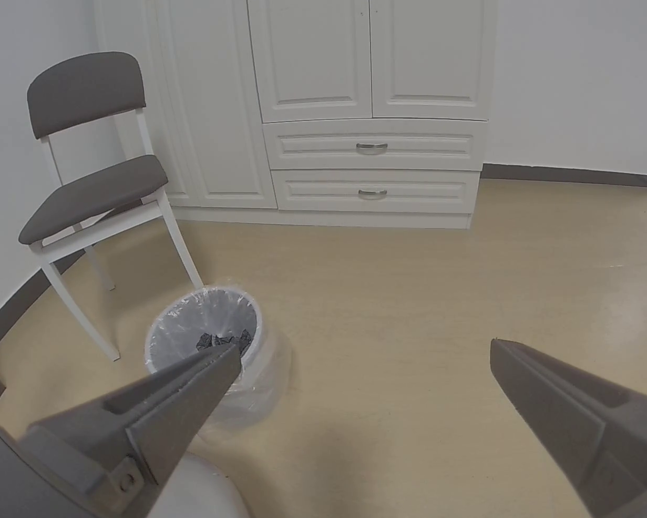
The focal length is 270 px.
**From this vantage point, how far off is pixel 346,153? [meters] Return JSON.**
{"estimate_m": 0.906}

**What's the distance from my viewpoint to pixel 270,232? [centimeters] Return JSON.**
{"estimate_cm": 116.2}

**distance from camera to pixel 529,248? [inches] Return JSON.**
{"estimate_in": 33.9}

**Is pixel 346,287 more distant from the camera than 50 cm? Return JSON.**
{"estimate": true}

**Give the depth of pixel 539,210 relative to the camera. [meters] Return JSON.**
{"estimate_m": 1.036}

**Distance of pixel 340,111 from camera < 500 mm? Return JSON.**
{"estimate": false}

